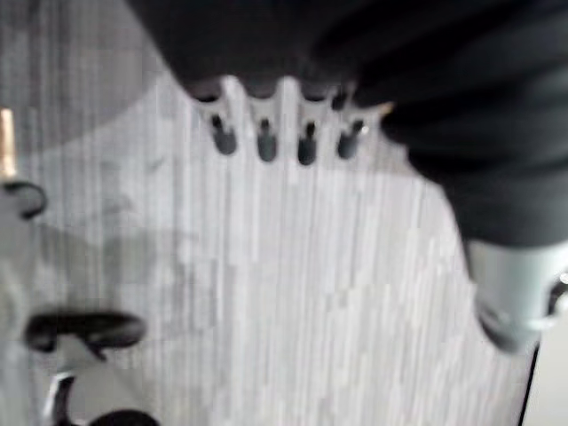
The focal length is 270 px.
(1) What's the depth to the point at (x=397, y=220)?
[A] 19.2 inches
[B] 39.4 inches
[C] 165.5 inches
[D] 80.8 inches
Solution: [B]
(2) Let me know the depth of the point at (x=366, y=103).
[A] 2.4 inches
[B] 3.5 inches
[C] 1.7 inches
Solution: [B]
(3) Let me know the depth of the point at (x=402, y=217).
[A] 85.4 inches
[B] 8.9 inches
[C] 18.9 inches
[D] 40.2 inches
Solution: [D]
(4) From the camera's point of view, is the point at (x=46, y=308) or the point at (x=446, y=24) farther away?
[A] the point at (x=446, y=24)
[B] the point at (x=46, y=308)
Solution: [B]
